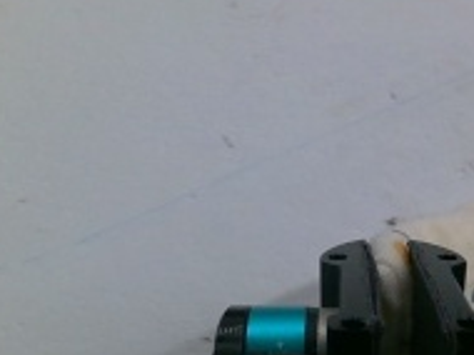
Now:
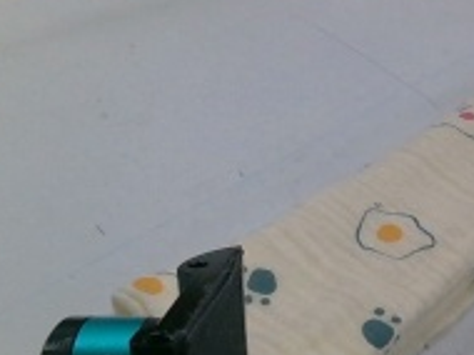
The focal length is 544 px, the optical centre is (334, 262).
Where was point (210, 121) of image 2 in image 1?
[356, 28]
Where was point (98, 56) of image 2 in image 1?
out of view
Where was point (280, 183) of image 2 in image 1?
[440, 114]
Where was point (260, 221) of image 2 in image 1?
[418, 157]
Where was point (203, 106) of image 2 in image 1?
[347, 9]
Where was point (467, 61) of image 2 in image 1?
out of view
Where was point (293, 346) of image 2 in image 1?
out of view
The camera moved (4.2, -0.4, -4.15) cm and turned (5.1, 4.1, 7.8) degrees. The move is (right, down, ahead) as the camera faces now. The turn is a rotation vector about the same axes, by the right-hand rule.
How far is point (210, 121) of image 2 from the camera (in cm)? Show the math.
In image 1: (356, 28)
Lens distortion: small
Without the rotation = (356, 28) rotated by (-5.1, -4.1, -7.8) degrees = (289, 85)
Parallax in x = 289 - 210 = 79 px
Pixels from centre = 289 - 334 = -45 px
Depth = (focal length × move right - pixels from centre × move ahead) / parallax = (544 × 4.2 - (-45) × (-4.15)) / 79 = (2284.8 - 186.75) / 79 = 2098.05 / 79 = 26.6 cm
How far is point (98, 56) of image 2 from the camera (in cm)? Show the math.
In image 1: out of view, so can't triangulate
Depth by eye ≈ 27.9 cm
